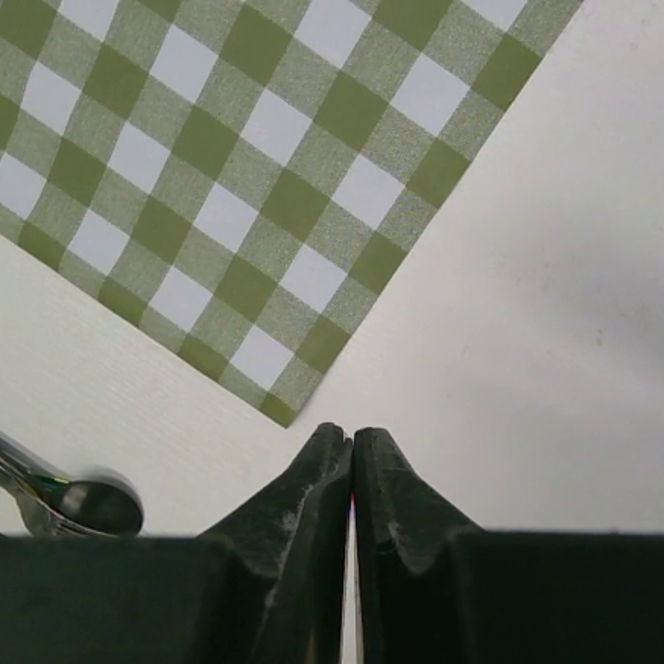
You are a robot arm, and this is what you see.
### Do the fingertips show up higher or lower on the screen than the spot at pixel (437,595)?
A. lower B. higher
B

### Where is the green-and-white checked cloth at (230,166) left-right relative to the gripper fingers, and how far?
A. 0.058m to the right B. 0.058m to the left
B

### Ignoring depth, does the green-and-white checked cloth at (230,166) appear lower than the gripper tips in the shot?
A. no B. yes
A

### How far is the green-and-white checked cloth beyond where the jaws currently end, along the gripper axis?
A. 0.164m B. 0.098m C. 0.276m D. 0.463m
A

